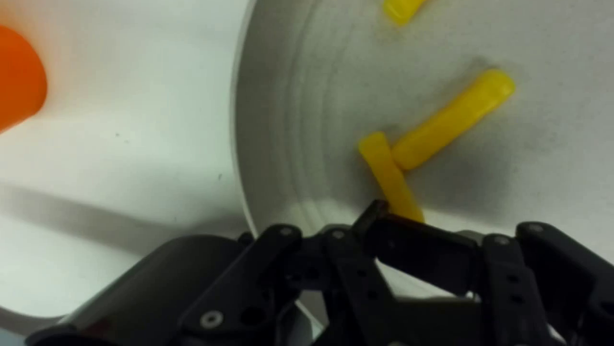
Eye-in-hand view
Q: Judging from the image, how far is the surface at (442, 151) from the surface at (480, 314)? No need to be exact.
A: 9 cm.
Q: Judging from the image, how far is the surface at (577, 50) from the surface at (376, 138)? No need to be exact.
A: 8 cm.
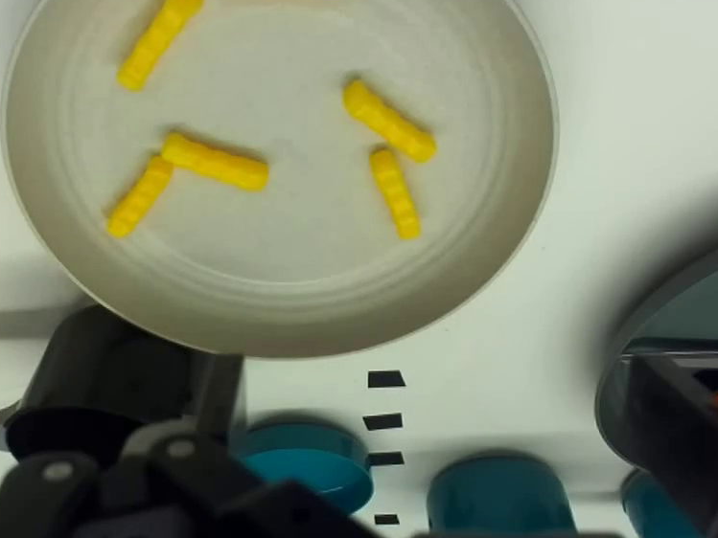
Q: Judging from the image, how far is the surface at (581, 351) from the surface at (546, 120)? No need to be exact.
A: 20 cm.
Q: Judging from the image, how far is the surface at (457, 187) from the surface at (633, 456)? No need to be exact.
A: 26 cm.
